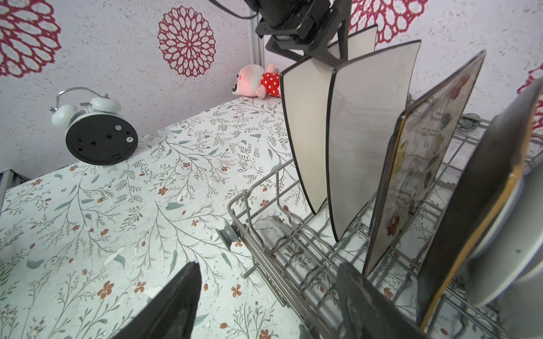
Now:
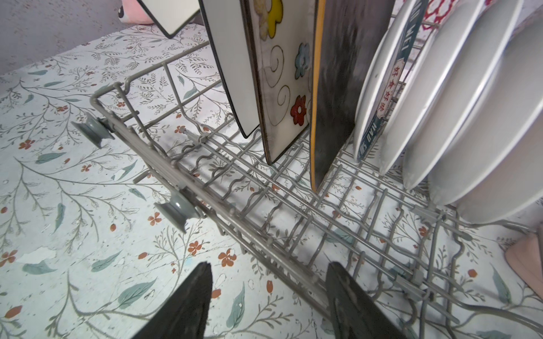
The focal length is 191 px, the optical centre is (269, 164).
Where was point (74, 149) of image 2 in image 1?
[189, 203]
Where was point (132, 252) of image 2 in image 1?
[216, 318]
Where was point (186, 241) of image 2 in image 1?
[258, 326]
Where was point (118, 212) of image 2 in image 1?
[211, 273]
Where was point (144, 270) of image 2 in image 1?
out of view
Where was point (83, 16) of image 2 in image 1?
[210, 89]
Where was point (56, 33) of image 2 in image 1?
[191, 100]
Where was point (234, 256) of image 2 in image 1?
out of view
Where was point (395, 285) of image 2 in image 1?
out of view
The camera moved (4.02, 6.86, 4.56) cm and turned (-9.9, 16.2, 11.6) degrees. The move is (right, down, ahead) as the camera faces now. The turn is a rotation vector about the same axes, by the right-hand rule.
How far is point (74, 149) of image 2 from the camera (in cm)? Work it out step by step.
Match in image 1: (189, 203)
Lens distortion: small
With the camera's turn undone = (189, 203) rotated by (9.9, -16.2, -11.6) degrees = (127, 197)
Shift in x = 127 − 74 = 53 px
Pixels from centre = 127 − 269 = -142 px
Depth = (focal length × move right − pixels from centre × move ahead) / shift = (191 × 4.02 − (-142) × 4.56) / 53 = (767.82 − (-647.52)) / 53 = 1415.34 / 53 = 26.7 cm
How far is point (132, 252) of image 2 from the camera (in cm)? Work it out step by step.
Match in image 1: (216, 318)
Lens distortion: small, but non-square pixels can throw off triangulation
Depth by eye ≈ 19.2 cm
